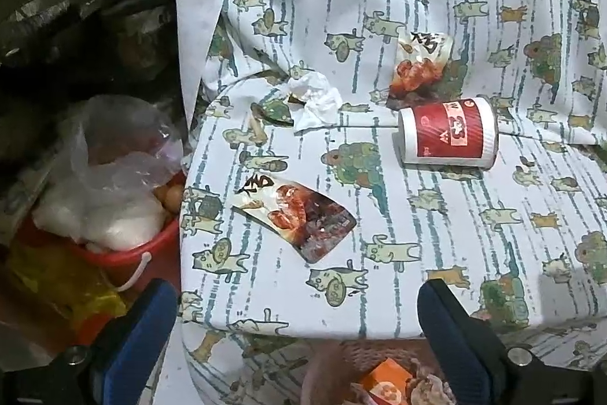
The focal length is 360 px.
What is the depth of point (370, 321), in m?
0.27
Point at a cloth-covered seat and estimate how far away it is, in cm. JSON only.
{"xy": [472, 259], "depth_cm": 30.5}
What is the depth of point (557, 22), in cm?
33.7
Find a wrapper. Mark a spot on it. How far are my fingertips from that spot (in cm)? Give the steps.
Where the fingertips would meet: pixel (297, 278), depth ≈ 13.1 cm
Wrapper: pixel (298, 216), depth ≈ 33.4 cm
Forward = object depth − fingertip depth = 33.4 − 13.1 = 20.3 cm
Right of the fingertips ≈ 0.1 cm
Down from the fingertips ≈ -0.6 cm
Distance = √(forward² + right² + down²) = √(20.3² + 0.1² + (-0.6)²) = 20.3 cm
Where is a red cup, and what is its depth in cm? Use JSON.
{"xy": [449, 132], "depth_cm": 34.2}
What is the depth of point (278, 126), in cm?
44.3
